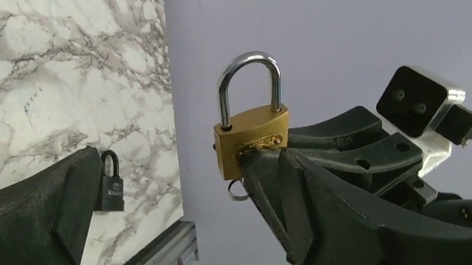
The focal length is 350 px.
Query: With the camera turned upside down around its lens axis, which side of the brass padlock near [259, 128] would the black padlock near [110, 190] be on, right or left?
Result: Right
Query: Does a band rising from the image's bottom edge touch the brass padlock near [259, 128] before it touches the black padlock near [110, 190]?
Result: No
Query: If the photo is cropped starting at the lower edge, would the black padlock near [110, 190] be removed before the brass padlock near [259, 128]?
Result: Yes
Query: Pushing the black padlock near [110, 190] in a straight line until it touches the brass padlock near [259, 128]: which way does the black padlock near [110, 190] travel in the camera's view, left or right?
Result: Right
